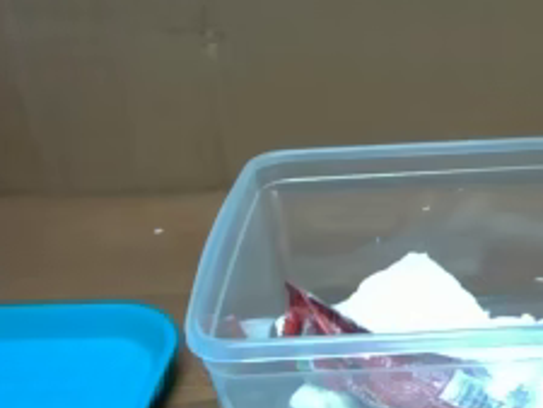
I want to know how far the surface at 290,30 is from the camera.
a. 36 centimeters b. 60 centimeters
b. 60 centimeters
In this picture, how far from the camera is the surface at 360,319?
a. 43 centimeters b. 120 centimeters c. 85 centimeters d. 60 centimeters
a. 43 centimeters
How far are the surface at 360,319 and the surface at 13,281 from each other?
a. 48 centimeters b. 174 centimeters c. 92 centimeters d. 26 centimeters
d. 26 centimeters
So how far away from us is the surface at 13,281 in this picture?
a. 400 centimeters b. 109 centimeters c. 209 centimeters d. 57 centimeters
d. 57 centimeters
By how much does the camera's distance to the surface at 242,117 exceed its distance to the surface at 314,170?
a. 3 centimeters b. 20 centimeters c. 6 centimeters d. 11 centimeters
b. 20 centimeters
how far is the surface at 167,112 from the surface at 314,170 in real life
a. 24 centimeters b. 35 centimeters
a. 24 centimeters
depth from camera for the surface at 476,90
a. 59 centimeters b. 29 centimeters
a. 59 centimeters
